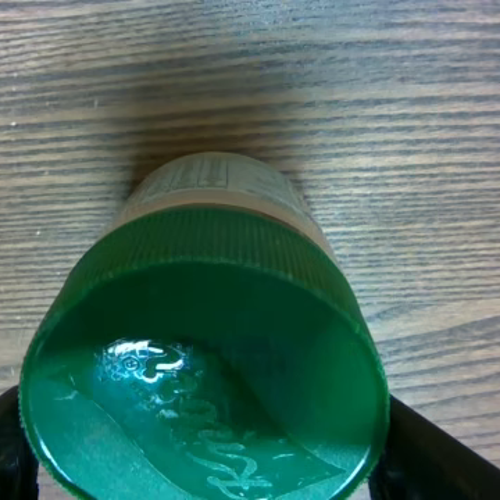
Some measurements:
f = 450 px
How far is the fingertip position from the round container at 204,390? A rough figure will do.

Approx. 1 inch.

